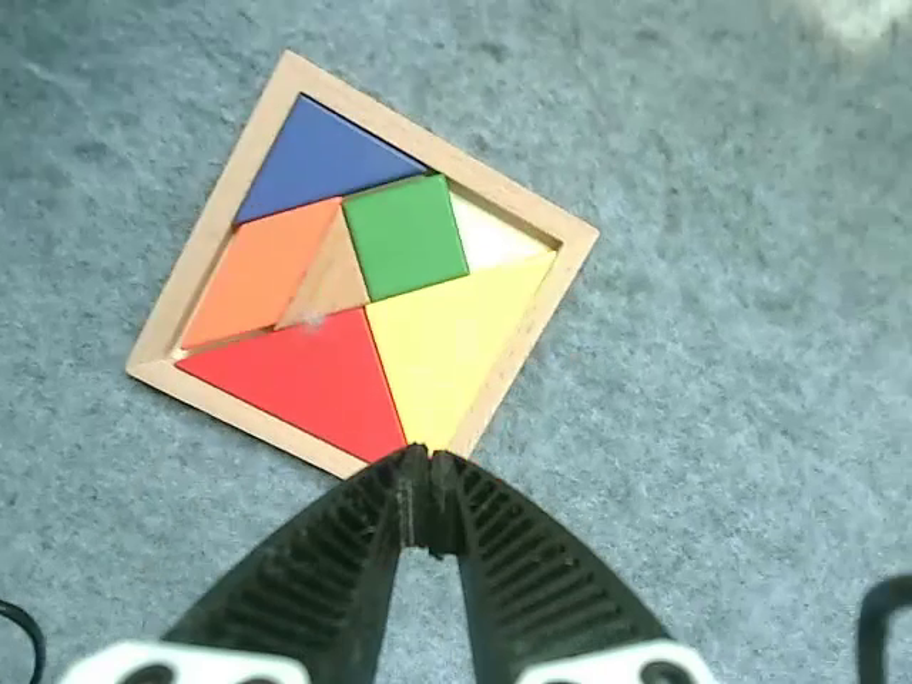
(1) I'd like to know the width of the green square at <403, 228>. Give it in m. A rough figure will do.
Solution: Around 0.03 meters
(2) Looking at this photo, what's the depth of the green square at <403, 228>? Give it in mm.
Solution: Around 218 millimeters
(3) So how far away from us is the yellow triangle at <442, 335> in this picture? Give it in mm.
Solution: Around 225 millimeters
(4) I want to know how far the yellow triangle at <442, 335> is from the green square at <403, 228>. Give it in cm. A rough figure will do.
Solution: Around 4 centimeters
